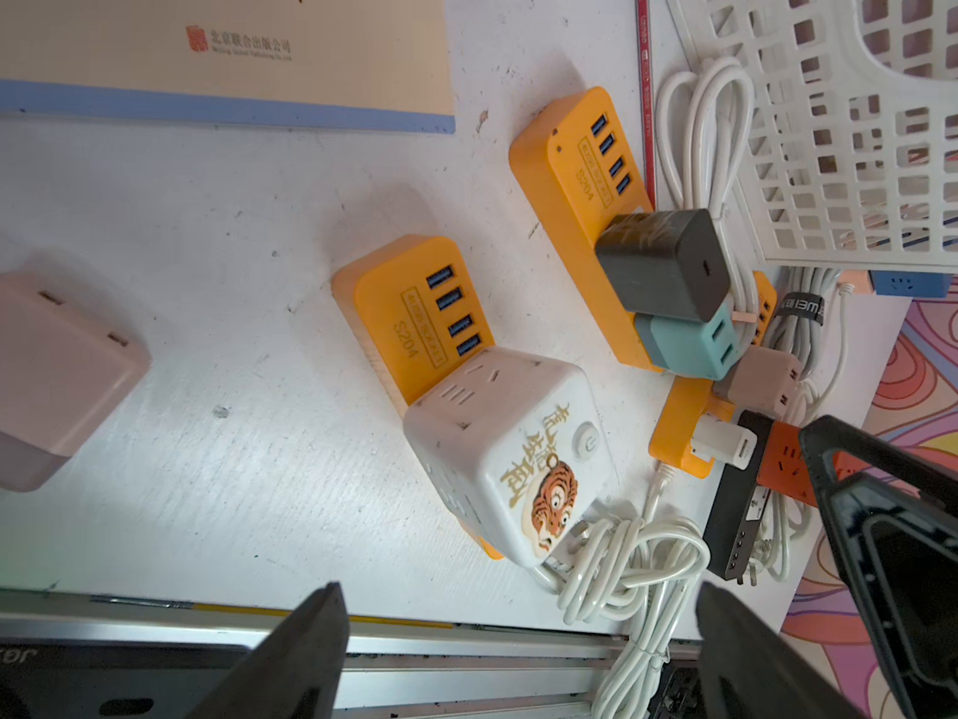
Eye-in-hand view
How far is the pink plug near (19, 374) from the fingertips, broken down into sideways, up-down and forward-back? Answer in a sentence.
The pink plug near (19, 374) is 13.7 cm left, 3.6 cm up and 4.1 cm forward.
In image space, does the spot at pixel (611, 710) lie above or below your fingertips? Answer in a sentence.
In the image, the spot at pixel (611, 710) is below the fingertips.
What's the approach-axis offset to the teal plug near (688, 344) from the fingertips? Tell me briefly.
About 15.1 cm along the axis.
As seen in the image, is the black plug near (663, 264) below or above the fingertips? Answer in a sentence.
The black plug near (663, 264) appears above the fingertips in the image.
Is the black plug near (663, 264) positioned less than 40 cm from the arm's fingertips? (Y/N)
Y
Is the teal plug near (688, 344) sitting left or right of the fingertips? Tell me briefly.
Right, no doubt.
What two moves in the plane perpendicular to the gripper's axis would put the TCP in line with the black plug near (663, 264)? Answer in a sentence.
To line the gripper up with the black plug near (663, 264) in its own frame, it should move 6.8 cm right and 4.2 cm up.
